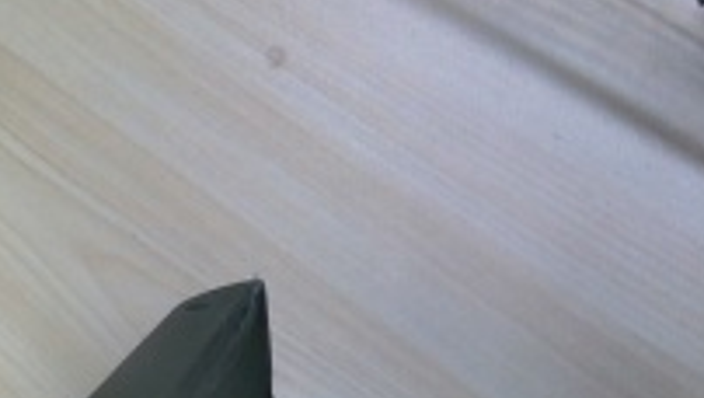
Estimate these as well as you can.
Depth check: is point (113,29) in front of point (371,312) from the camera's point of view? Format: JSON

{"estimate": false}

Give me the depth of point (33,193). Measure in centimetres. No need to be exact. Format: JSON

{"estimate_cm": 25}

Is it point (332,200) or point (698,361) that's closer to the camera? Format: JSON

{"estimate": "point (698,361)"}

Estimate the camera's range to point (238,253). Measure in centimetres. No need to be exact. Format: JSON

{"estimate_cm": 21}

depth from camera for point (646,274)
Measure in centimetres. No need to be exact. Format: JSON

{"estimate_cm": 16}

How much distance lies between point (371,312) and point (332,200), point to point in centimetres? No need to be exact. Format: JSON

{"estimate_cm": 3}

